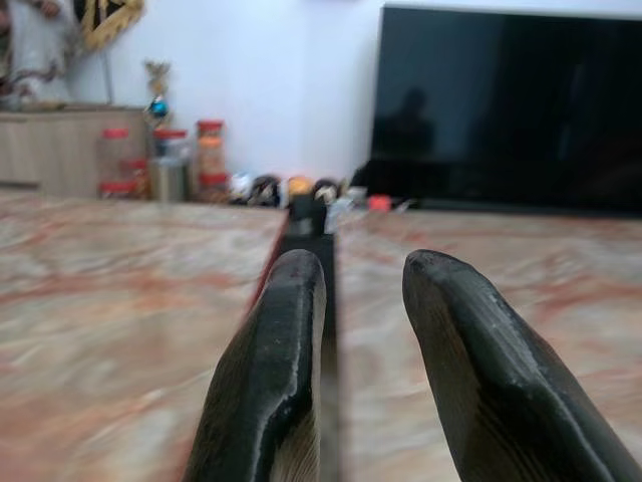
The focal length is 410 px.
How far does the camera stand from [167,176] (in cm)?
119.9

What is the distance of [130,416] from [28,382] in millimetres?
103

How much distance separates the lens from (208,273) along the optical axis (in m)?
0.534

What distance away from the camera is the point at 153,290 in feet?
1.581

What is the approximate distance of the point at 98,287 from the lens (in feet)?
1.581

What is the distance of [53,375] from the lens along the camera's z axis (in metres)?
0.334

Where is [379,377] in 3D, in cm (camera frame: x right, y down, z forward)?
(5.0, 11.9, 34.1)

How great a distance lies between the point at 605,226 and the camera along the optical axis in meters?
0.832

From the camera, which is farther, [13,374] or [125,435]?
[13,374]

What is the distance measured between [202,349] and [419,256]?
1.073 ft

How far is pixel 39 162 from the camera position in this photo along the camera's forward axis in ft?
3.156

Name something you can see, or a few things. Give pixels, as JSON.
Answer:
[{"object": "dark screen", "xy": [512, 105]}]

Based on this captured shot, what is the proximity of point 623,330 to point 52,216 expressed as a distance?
959 millimetres

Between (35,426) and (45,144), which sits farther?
(45,144)

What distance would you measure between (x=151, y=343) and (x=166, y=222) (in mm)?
466

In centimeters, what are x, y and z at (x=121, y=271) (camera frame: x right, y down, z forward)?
(-26.0, 4.6, 52.7)

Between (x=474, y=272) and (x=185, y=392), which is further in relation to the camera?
(x=185, y=392)

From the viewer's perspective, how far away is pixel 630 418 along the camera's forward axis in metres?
0.302
